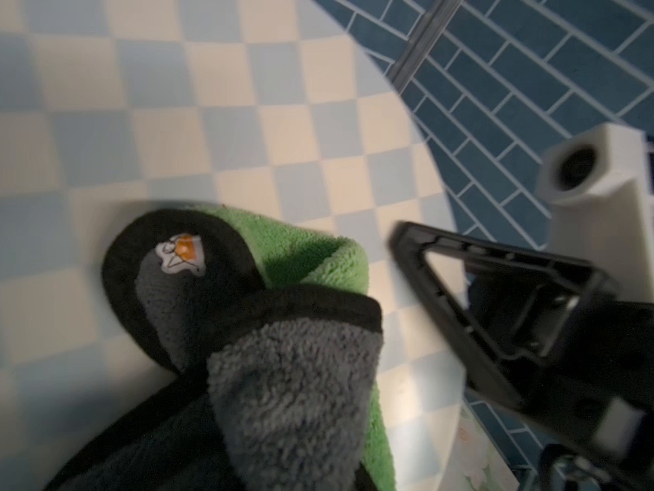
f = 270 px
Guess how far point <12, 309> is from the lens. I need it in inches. 2.4
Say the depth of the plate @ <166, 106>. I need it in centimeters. 7.7
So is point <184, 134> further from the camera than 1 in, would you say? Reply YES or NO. YES
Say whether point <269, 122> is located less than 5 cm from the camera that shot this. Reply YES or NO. NO
